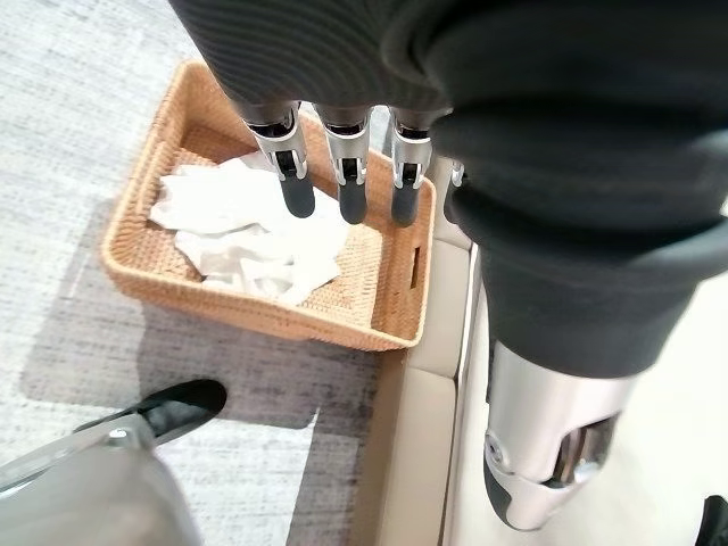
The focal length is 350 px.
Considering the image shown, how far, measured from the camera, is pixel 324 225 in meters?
0.579

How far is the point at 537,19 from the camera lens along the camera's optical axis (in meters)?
0.044

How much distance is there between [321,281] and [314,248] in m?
0.054

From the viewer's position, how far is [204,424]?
539 mm

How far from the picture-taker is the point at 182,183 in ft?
1.457

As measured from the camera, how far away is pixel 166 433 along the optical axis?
496mm

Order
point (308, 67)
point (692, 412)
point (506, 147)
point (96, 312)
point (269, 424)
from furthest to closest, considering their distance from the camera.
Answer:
point (269, 424) > point (96, 312) > point (692, 412) > point (308, 67) > point (506, 147)

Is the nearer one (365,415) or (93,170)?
(93,170)

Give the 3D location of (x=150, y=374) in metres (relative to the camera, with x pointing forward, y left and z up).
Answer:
(0.519, 0.320, -0.118)

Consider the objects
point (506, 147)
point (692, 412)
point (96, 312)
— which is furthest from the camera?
point (96, 312)

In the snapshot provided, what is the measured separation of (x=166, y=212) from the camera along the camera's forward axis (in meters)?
0.442

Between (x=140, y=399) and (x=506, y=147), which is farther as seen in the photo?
(x=140, y=399)

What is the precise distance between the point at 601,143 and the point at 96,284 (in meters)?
0.626

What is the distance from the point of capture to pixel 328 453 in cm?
62.5

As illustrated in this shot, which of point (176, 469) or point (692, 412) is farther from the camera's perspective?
point (176, 469)

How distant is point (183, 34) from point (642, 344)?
0.854m

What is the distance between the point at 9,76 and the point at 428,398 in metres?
0.765

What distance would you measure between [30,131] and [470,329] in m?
0.699

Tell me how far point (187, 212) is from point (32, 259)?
0.235 metres

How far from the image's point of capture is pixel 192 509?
0.513m

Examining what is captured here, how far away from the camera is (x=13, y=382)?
444mm

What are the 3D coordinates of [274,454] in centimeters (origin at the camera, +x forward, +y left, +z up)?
(58.1, 15.7, -26.2)

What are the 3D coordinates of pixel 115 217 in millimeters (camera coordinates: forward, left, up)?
(344, 246, 73)
